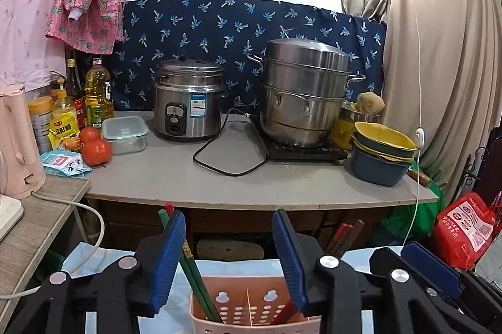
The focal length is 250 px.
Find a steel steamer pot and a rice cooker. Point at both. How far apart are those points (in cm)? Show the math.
Steel steamer pot: pixel (306, 76), depth ≈ 65.1 cm
Rice cooker: pixel (188, 85), depth ≈ 74.8 cm
Gap in the image plane ≈ 34.6 cm
Depth gap = 74.8 - 65.1 = 9.7 cm
Total distance = √(gap in the image plane² + depth gap²) = √(34.6² + 9.7²) = 35.9 cm
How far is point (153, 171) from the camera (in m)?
0.65
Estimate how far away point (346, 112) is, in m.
0.86
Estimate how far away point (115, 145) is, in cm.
68.1
